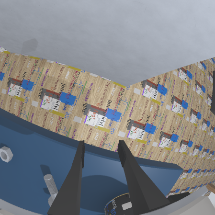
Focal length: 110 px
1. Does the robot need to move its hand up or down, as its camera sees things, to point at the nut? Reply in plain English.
Per the wrist feed, pointing the jaws at the nut needs a move down.
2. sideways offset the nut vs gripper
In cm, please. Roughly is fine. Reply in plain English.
For the fingers to line up with the nut, the hand should shift 14 cm to the left.
